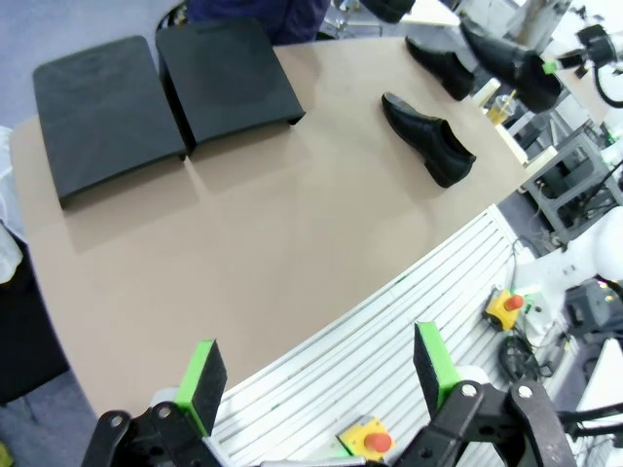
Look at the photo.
**Question:** Does the stand at (x=209, y=83) lie beyond 80 centimeters of the camera?
**Answer:** no

**Question:** Depth estimate for the surface at (x=590, y=80), please. Report lengths in centimetres. Just the number.
**Answer:** 200.0

**Question:** Depth to the surface at (x=584, y=163), please. Report lengths in centimetres. Just the number.
**Answer:** 214.6

**Question:** In this image, which is closer: the surface at (x=184, y=268) or the surface at (x=551, y=256)?
**Answer:** surface at (x=184, y=268)

**Question:** Depth to the surface at (x=67, y=308), please. Report lengths in centimetres. Just the number.
**Answer:** 40.9

